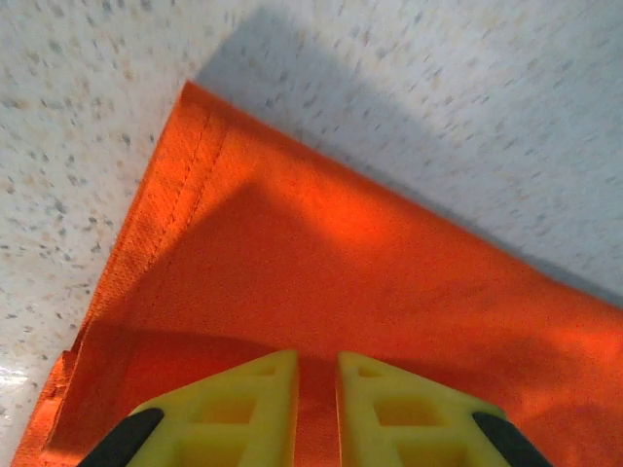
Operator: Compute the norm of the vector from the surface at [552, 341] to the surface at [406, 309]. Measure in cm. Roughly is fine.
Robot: 11 cm
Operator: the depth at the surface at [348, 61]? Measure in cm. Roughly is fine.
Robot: 16 cm
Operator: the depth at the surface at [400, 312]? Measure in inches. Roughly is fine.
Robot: 7 in
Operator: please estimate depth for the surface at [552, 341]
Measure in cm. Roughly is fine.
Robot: 22 cm
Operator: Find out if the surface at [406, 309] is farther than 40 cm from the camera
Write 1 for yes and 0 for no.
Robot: 0
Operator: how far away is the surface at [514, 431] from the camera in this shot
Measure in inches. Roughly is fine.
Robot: 2 in
